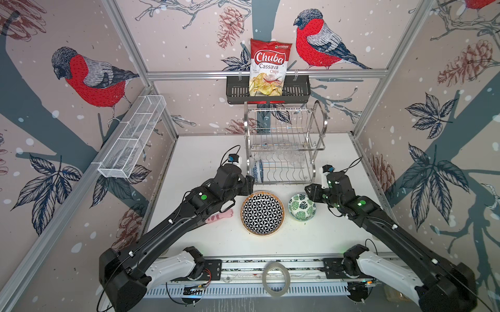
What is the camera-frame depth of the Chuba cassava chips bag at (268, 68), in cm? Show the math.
Physical span ≈ 16.5 cm
Opposite edges: (250, 67), (286, 68)
Span in pixels = √((286 - 250)² + (68 - 67)²) = 36 px
Focal length ≈ 190 px
Depth = focal length · physical span / span in pixels = 190 · 16.5 / 36 = 87.1 cm
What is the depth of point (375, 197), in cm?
95.5
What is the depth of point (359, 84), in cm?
101.4
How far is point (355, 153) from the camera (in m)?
1.143
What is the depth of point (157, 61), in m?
0.919
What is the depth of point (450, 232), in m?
0.666
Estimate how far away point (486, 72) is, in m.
0.547
